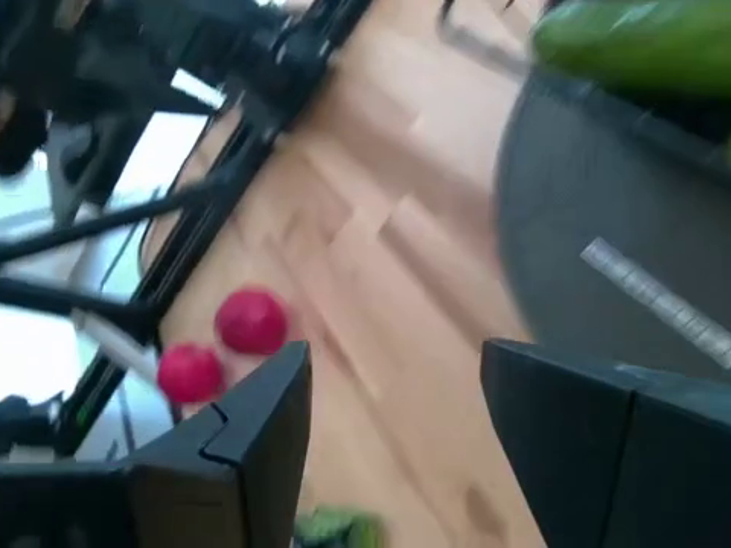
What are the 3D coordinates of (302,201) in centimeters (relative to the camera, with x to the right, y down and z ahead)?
(-6.6, -7.5, 51.3)

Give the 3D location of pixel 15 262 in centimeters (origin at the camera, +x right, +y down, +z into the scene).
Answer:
(-37.5, -1.2, 51.4)

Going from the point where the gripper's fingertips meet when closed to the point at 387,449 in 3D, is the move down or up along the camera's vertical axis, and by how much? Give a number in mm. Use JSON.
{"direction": "down", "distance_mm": 111}

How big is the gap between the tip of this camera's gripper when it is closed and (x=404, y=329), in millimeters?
275

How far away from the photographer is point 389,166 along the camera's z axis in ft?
1.45

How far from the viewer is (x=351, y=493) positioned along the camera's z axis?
1.226 ft

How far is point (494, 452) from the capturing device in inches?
12.21

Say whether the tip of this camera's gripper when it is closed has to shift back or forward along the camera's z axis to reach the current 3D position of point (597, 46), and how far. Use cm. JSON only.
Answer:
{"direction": "forward", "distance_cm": 10.4}

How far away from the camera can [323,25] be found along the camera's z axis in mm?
546

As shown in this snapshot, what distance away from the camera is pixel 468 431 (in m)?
0.33

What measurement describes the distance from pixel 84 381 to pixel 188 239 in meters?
0.29

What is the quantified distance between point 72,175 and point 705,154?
918 millimetres

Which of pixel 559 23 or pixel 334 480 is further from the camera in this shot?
pixel 334 480

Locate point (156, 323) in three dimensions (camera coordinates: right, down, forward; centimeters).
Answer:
(-27.8, 6.6, 64.6)

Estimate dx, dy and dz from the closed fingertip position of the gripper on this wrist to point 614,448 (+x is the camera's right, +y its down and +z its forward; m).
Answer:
(0.024, 0.004, -0.046)

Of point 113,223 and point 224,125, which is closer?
point 113,223

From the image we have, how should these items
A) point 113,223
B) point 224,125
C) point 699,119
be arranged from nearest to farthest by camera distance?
point 699,119
point 113,223
point 224,125

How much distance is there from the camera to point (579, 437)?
0.07m

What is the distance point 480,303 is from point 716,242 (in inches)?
5.47

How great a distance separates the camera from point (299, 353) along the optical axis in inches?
3.77

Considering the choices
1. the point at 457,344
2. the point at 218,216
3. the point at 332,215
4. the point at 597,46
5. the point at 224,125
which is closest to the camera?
the point at 597,46

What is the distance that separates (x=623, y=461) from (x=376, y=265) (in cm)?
36.1

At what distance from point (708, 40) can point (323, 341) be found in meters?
0.34

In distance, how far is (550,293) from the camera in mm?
314

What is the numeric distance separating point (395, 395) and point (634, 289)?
0.584 feet

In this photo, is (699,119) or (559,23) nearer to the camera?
(559,23)

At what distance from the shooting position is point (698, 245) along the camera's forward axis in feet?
0.88
